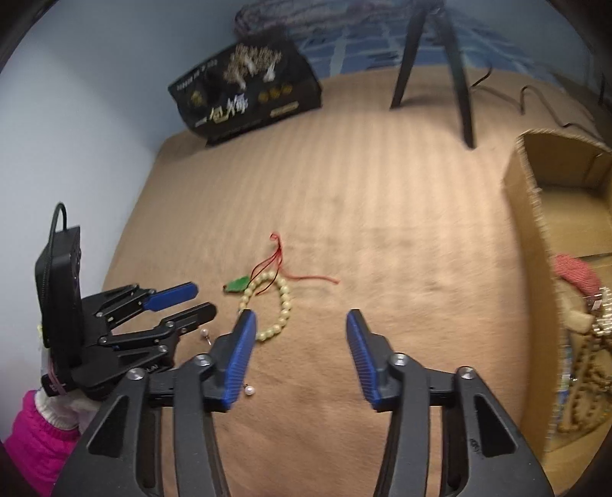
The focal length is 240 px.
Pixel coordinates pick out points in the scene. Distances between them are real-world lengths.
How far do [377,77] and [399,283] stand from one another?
342 mm

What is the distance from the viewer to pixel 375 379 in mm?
68

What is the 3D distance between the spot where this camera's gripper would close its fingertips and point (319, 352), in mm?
60

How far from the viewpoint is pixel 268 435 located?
155 millimetres

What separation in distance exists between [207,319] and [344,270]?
127mm

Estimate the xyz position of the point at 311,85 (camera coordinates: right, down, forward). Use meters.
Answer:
(0.015, -0.249, 0.283)

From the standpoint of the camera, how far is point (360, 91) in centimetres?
29.5

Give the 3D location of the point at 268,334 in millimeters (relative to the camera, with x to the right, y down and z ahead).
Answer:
(-28, 68, 192)

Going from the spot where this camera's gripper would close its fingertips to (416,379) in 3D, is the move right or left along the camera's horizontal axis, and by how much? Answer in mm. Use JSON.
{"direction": "right", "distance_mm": 37}

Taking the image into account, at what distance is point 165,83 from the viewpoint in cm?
47.4

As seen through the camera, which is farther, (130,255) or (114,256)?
(114,256)

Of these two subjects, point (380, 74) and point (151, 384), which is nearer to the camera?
point (151, 384)

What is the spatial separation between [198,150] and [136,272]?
0.274 meters

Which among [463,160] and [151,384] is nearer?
[151,384]

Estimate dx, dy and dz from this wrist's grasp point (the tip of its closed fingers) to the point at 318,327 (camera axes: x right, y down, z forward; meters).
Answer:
(0.013, 0.022, 0.052)

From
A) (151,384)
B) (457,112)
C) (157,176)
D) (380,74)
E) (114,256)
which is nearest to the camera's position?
(151,384)

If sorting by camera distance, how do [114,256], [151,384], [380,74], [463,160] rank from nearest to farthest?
[151,384] → [463,160] → [380,74] → [114,256]

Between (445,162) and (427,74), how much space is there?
0.722ft

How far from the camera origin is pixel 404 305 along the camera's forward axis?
0.523 ft

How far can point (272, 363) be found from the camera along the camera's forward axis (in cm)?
18.3

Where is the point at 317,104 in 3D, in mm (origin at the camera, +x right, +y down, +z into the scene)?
(25, -232, 312)

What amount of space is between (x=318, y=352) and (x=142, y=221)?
1.459ft

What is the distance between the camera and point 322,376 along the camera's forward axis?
0.532ft

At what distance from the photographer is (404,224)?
0.609 ft

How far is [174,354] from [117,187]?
20.18 inches

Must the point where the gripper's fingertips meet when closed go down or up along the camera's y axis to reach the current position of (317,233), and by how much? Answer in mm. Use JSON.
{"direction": "up", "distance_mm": 56}

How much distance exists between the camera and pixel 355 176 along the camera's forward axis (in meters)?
0.229
